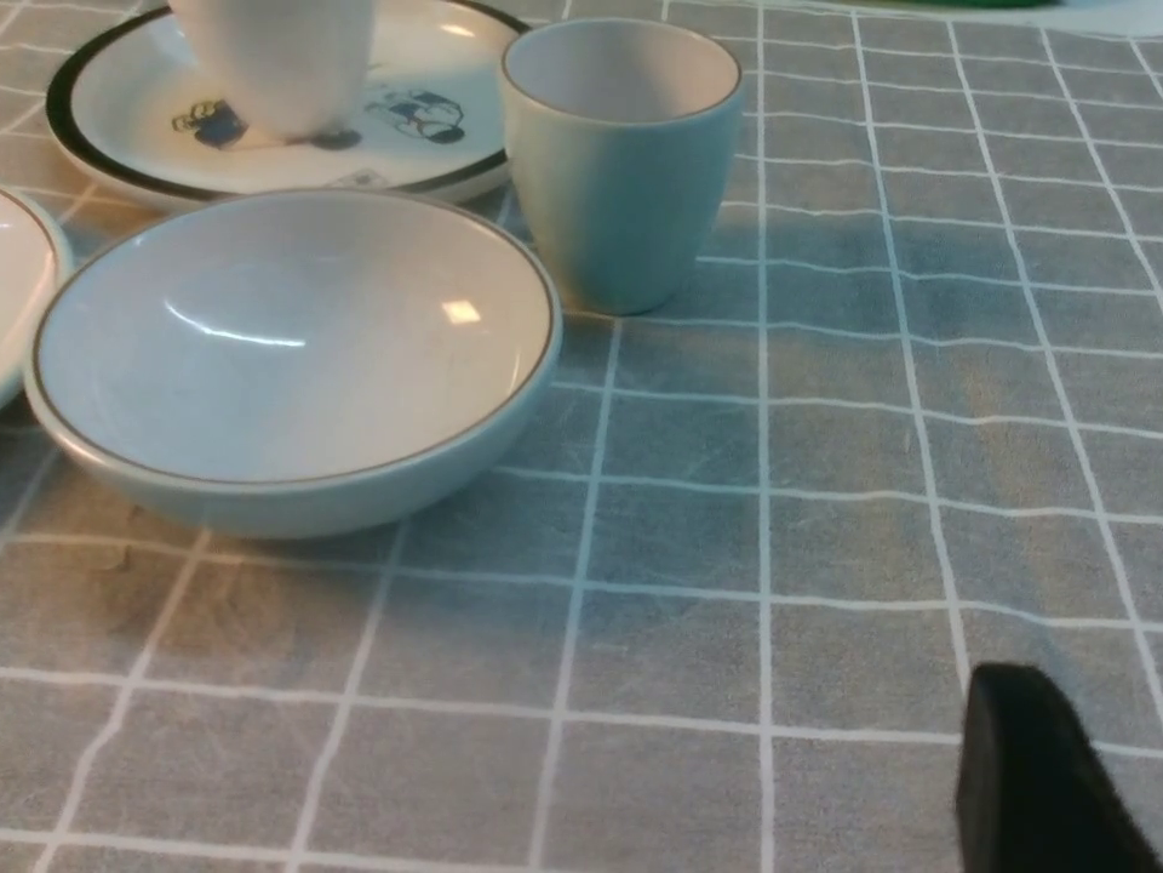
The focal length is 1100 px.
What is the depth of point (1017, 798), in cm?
8.8
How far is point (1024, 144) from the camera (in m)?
0.484
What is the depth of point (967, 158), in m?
0.471
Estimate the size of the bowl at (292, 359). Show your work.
True size ≈ 12.6 cm
Edge pixels: (26, 363), (555, 363)
Size in pixels = 555 - 26 = 529 px
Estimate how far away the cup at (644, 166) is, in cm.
33.7
